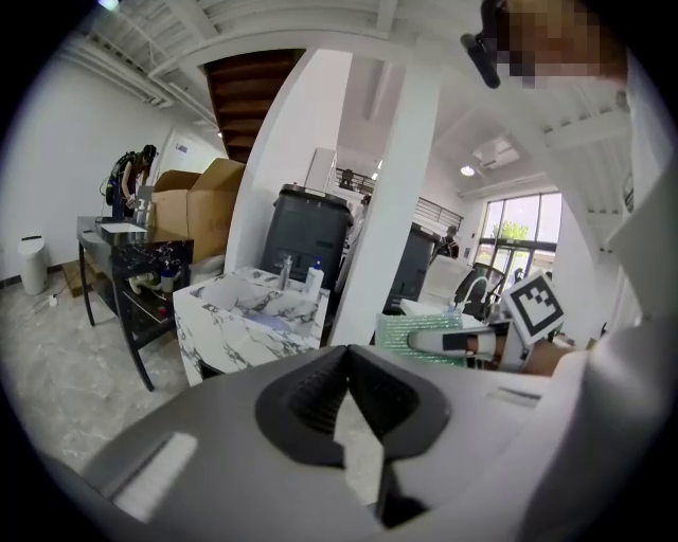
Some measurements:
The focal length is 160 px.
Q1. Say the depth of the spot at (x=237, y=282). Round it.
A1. 65 centimetres.

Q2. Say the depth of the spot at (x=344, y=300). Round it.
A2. 81 centimetres.

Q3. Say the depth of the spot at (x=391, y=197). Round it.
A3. 71 centimetres.

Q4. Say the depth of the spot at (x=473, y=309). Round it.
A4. 142 centimetres.

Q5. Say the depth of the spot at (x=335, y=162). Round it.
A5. 208 centimetres.

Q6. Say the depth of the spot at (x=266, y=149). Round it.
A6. 87 centimetres.

